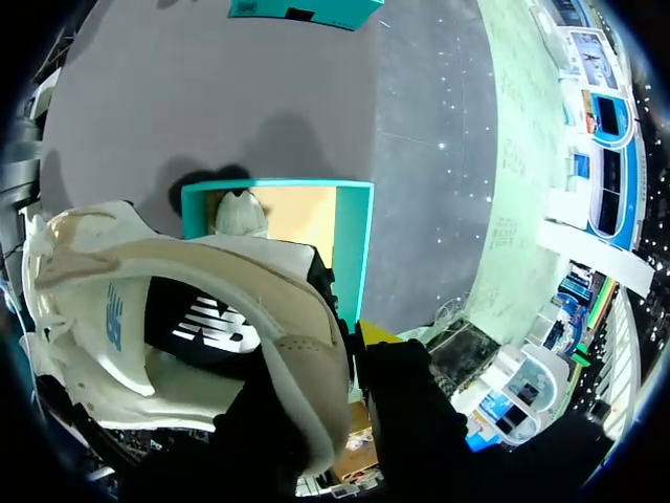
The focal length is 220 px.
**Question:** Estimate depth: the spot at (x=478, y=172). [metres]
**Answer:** 1.71m

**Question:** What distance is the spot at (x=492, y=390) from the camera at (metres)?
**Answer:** 3.19m

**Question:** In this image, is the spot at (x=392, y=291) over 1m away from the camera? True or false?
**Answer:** true

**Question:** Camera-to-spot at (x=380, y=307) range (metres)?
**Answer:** 1.72m

